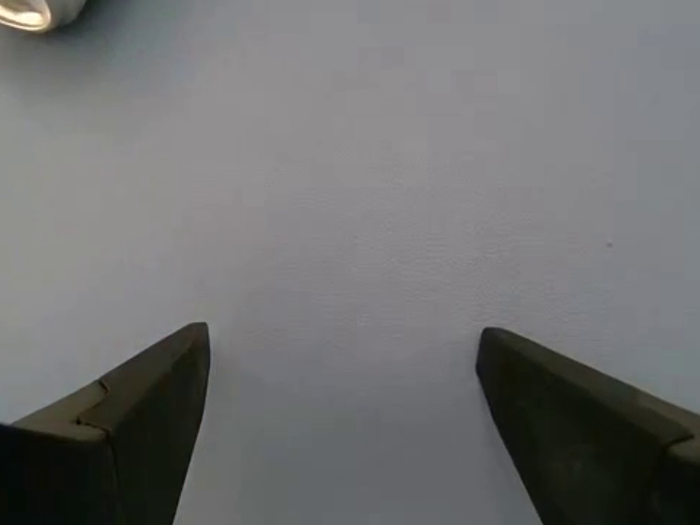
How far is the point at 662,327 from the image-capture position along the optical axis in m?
0.106

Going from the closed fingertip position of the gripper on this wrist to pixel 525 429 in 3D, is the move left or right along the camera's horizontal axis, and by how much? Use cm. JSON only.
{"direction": "right", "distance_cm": 3.3}

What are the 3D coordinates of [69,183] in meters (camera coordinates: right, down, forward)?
(-0.081, -0.023, 0.129)

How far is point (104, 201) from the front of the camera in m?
0.127

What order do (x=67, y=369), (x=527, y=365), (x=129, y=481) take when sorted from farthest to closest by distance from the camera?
(x=67, y=369) > (x=527, y=365) > (x=129, y=481)

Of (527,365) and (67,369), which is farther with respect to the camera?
(67,369)

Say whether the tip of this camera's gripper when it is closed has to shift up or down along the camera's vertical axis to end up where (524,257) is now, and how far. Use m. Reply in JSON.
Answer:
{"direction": "up", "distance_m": 0.021}

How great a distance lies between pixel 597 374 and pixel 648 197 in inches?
2.06

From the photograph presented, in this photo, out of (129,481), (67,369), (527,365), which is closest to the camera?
(129,481)

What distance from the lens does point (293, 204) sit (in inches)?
4.76

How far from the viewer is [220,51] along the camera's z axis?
133mm

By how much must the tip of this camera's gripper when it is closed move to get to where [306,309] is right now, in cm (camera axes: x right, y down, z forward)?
(-1.3, -0.8, 0.5)

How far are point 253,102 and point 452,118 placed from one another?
0.053 m

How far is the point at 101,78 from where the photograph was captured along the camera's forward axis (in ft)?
0.446

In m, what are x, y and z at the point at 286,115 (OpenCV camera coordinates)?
(-0.017, -0.039, 0.126)

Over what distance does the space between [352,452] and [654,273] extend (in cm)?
7.8

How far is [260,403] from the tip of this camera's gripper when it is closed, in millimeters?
28

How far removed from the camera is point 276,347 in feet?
0.372

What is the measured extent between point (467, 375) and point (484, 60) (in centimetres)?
7.9

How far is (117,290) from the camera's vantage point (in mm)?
121

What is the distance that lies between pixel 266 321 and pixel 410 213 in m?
0.044

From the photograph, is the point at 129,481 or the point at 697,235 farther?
the point at 697,235

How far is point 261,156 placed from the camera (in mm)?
125

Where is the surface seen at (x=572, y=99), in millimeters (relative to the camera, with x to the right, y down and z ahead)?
(54, -40, 119)

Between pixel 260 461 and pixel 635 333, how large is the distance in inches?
3.47

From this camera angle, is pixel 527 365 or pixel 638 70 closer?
pixel 527 365

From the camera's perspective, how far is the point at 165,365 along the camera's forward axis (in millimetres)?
79
